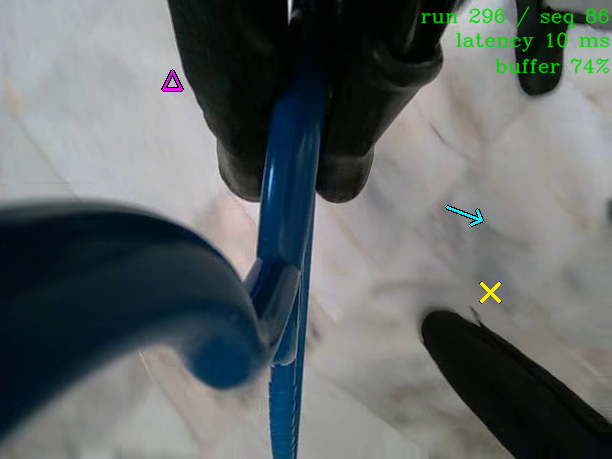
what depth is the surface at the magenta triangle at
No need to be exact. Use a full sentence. The distance between the camera and the surface at the magenta triangle comes out to 59 cm.
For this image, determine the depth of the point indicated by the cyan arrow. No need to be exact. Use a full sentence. The camera sees the point indicated by the cyan arrow at a depth of 64 cm.
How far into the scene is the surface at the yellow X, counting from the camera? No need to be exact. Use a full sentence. Along the camera's viewing axis, the surface at the yellow X is 67 cm out.
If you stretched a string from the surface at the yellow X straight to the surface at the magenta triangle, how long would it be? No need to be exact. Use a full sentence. The straight-line distance between the surface at the yellow X and the surface at the magenta triangle is 64 cm.
